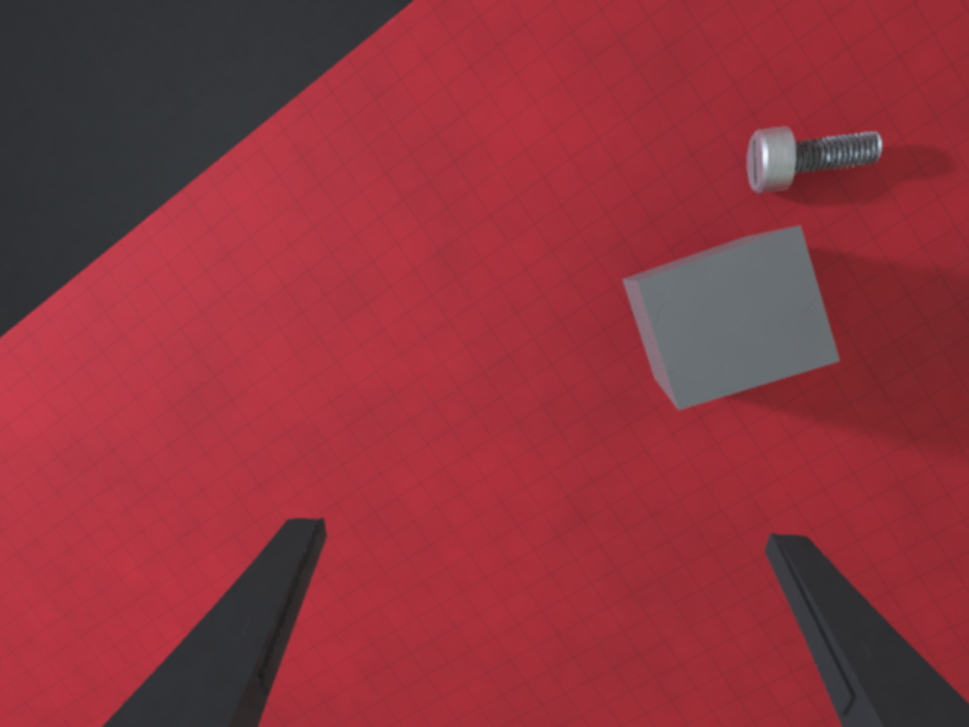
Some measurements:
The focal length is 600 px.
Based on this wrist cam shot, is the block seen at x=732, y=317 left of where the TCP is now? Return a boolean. False
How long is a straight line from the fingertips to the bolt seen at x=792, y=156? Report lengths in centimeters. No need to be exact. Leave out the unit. 17
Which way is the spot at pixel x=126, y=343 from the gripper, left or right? left
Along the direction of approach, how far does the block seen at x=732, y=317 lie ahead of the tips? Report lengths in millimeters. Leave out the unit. 77
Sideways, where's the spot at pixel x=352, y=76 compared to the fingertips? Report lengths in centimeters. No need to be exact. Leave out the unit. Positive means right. -8
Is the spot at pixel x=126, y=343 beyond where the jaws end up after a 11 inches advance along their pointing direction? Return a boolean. False
